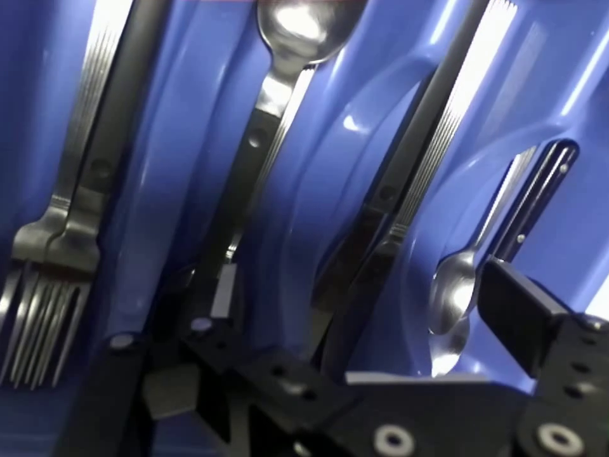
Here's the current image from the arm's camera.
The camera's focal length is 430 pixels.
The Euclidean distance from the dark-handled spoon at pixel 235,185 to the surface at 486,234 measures 13.7 cm.
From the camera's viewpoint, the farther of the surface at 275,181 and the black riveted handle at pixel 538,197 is the black riveted handle at pixel 538,197.
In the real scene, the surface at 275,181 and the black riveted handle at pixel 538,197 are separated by 13.8 cm, point to point.
